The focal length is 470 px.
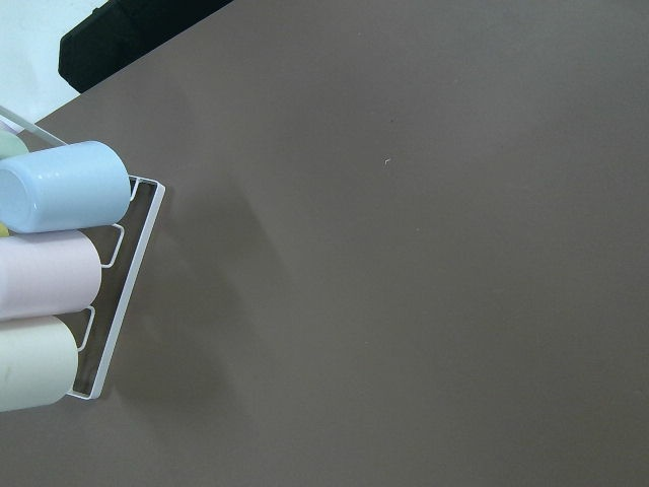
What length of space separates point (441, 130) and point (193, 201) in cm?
26.5

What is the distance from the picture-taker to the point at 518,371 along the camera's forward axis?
40.6cm

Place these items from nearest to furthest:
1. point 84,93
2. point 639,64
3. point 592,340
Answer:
point 592,340
point 639,64
point 84,93

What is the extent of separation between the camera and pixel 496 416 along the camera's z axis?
400mm

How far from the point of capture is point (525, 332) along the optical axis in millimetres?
413

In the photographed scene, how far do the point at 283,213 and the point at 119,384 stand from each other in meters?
0.232

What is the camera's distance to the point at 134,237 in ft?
1.608

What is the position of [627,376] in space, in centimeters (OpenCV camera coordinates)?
(25.2, 10.9, 39.1)

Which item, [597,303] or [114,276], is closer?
[597,303]

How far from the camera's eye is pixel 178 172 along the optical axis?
50.7cm

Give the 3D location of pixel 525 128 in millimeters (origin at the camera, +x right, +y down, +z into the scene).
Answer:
(194, -114, 457)

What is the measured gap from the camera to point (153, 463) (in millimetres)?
438

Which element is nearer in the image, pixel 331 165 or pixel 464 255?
pixel 464 255

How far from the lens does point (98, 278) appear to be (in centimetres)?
39.8

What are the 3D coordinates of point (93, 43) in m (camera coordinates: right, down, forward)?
(-0.263, -0.231, 0.536)

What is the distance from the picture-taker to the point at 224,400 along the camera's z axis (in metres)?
0.441

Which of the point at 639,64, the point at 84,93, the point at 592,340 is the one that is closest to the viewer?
the point at 592,340

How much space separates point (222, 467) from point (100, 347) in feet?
0.551

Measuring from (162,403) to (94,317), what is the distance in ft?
0.369

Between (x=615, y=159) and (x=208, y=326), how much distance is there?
41.5 cm

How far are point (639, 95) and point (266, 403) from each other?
1.494 feet

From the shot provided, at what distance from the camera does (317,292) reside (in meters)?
0.451
